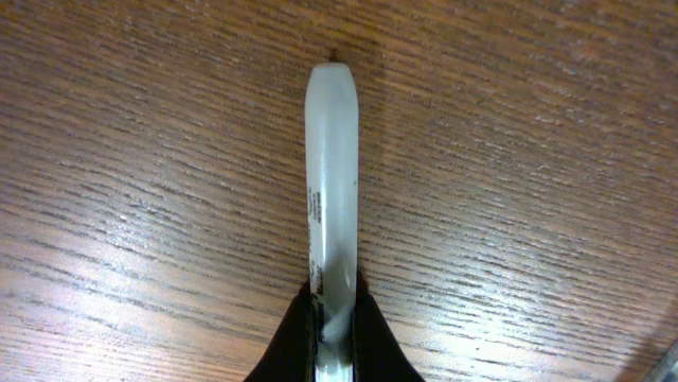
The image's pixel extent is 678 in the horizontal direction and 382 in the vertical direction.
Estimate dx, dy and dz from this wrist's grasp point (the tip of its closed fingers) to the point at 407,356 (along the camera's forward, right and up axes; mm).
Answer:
(10, 21, -16)

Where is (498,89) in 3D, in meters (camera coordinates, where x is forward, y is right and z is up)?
(0.073, 0.033, 0.022)

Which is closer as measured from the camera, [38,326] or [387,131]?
[387,131]

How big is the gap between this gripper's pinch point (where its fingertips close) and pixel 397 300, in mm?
17

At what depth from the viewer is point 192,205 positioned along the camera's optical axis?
8.4 centimetres

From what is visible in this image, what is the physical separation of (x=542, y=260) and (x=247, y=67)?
8.8 centimetres

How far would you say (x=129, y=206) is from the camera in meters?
0.085

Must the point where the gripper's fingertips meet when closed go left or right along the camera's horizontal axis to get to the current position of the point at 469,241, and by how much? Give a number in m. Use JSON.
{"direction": "right", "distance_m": 0.034}

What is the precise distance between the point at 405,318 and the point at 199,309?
0.194 ft

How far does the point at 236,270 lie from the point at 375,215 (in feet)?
0.132

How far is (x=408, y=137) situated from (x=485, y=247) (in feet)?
0.121

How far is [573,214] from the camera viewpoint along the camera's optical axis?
0.085 m

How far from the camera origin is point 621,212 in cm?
8.5

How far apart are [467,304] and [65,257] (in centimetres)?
11.0

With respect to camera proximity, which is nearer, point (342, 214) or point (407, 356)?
point (342, 214)

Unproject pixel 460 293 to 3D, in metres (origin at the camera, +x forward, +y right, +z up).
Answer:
(0.095, 0.033, -0.028)

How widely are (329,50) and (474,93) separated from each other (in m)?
0.032

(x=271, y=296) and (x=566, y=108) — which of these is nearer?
(x=566, y=108)

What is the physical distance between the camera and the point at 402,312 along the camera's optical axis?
0.321ft

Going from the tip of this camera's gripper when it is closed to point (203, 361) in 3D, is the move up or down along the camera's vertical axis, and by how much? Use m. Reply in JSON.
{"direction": "down", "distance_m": 0.019}

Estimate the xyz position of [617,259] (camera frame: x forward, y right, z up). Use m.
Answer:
(0.090, 0.073, -0.018)

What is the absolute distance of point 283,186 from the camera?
8.2 centimetres

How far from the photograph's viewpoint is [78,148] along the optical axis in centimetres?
7.9

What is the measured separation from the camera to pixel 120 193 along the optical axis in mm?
83

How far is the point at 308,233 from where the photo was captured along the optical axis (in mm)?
87
